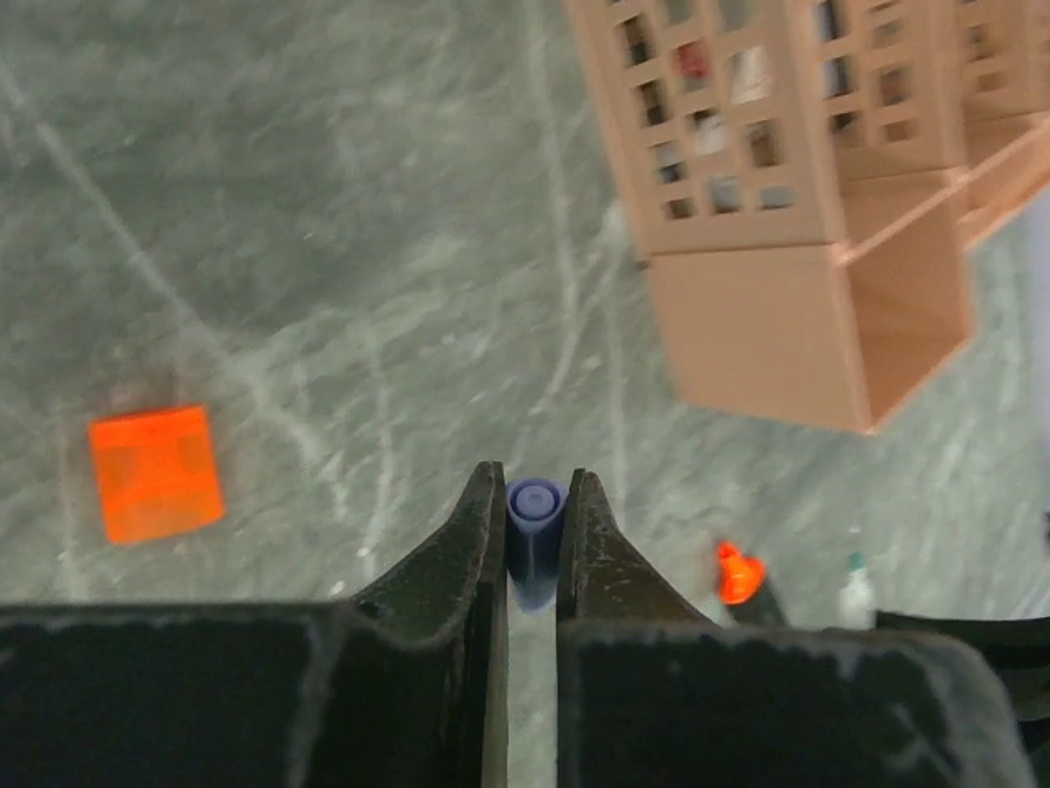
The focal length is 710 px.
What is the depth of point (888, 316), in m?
0.293
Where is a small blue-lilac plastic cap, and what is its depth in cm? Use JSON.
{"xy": [537, 496], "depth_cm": 12.0}
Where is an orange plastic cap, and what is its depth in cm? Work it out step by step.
Position in the image: (151, 447)
Edge pixels: (145, 413), (167, 536)
Apparent span = sqrt((167 - 145)^2 + (536 - 413)^2) = 125 px
Actual span: about 3.1 cm
Depth = focal length * actual span / apparent span = 710 * 3.1 / 125 = 17.6 cm
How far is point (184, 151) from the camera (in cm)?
18.4
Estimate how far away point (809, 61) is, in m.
0.198
